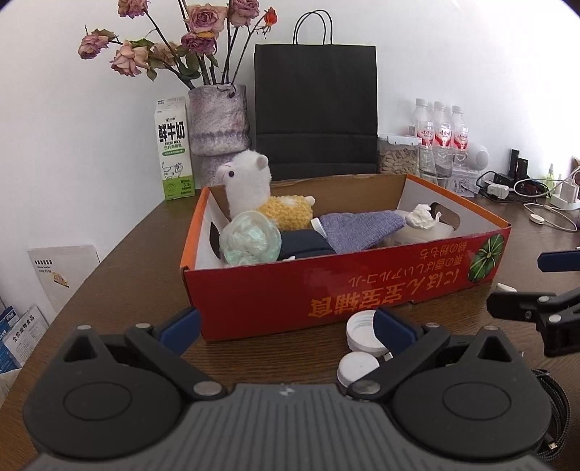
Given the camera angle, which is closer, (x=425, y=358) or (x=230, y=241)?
(x=425, y=358)

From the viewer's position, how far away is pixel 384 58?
1.744ft

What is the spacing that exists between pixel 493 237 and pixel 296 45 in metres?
0.500

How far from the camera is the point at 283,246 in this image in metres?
0.286

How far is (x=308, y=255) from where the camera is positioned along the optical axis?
10.48 inches

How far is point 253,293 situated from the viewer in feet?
0.606

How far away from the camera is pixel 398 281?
0.209 metres

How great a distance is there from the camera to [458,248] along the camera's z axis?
20.9cm

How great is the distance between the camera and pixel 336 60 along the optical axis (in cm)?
45.5

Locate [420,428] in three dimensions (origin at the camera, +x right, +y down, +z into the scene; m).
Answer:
(0.027, 0.038, 0.041)

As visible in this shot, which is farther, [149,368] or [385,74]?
[385,74]

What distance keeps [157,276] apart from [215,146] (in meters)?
0.313

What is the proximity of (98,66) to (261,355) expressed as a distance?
0.813m

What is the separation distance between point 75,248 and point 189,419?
0.979 metres

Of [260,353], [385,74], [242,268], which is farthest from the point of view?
[385,74]

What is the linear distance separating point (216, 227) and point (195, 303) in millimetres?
156

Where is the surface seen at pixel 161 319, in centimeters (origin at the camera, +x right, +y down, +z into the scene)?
(-11.9, 7.2, 23.0)

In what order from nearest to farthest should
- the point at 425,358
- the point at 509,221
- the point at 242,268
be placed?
the point at 425,358 < the point at 242,268 < the point at 509,221

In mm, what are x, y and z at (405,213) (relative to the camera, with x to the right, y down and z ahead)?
(154, -38, 328)

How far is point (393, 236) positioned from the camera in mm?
300

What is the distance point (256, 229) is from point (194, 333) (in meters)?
0.140

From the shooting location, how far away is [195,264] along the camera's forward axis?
0.616 ft
